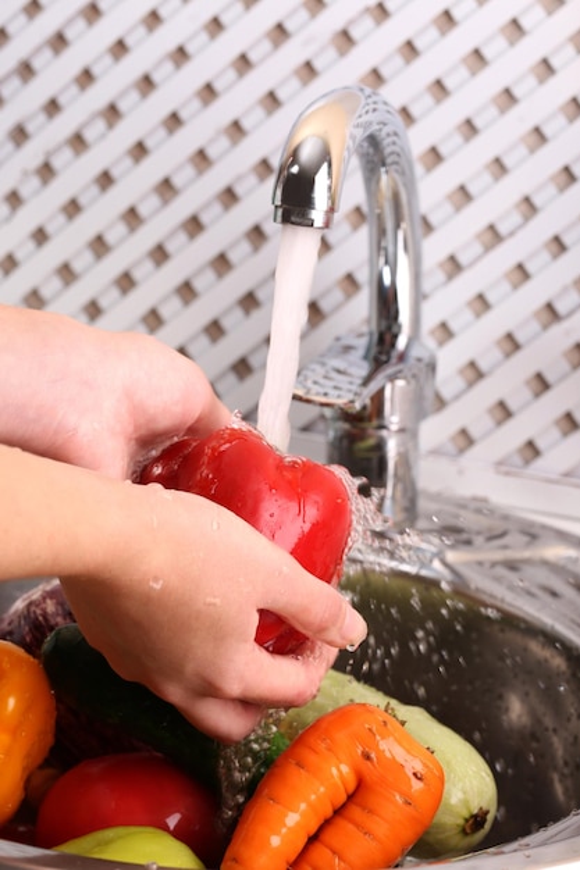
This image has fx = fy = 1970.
Query: Tell me how far into the scene the chrome faucet sits, measured from the camera.
1) 1.99 metres 2) 0.76 metres 3) 1.23 metres
Result: 3) 1.23 metres
Query: Compute the real length of the chrome faucet.
1) 0.27 metres 2) 0.14 metres 3) 0.07 metres 4) 0.52 metres
Result: 1) 0.27 metres
